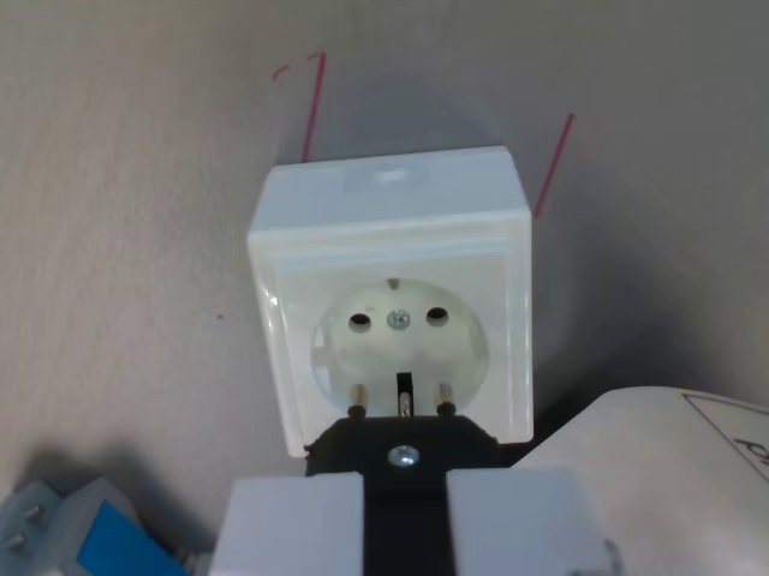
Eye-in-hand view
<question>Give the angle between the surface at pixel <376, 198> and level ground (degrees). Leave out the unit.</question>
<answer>88</answer>
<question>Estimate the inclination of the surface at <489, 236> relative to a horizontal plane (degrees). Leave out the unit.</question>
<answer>16</answer>
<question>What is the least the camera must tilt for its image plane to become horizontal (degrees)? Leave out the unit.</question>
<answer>26</answer>
